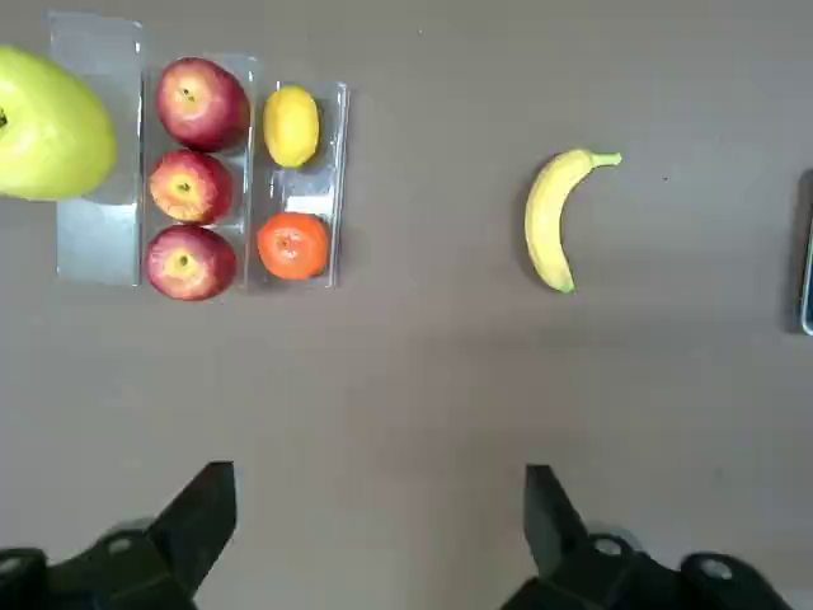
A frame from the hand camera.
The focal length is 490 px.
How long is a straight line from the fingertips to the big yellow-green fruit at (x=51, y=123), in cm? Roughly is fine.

39 cm

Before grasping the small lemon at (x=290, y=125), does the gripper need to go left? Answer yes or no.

yes

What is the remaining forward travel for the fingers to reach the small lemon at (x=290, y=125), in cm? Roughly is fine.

38 cm

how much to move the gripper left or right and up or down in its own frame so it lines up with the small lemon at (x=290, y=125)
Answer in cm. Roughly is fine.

left by 12 cm and up by 20 cm

